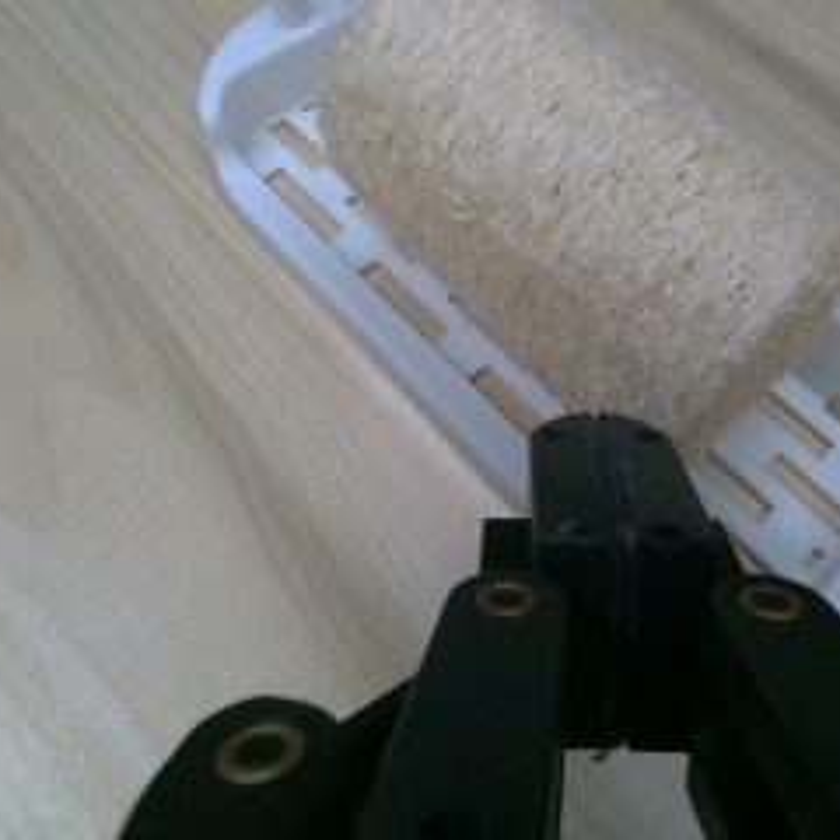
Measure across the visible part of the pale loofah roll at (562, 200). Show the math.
Physical size ≈ 4.8 cm
Edges: (469, 310), (667, 78)
Size in pixels = √((667 − 469)² + (310 − 78)²) = 305 px
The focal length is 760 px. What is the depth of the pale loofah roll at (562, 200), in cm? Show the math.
Distance = focal length × physical size ÷ size in pixels = 760 × 4.8 ÷ 305 = 12.0 cm
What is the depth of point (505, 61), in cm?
11.6
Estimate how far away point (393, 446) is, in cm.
13.4
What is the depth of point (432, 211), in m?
0.125
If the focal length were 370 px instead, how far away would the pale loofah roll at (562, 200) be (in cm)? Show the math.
Distance = focal length × physical size ÷ size in pixels = 370 × 4.8 ÷ 305 = 5.8 cm
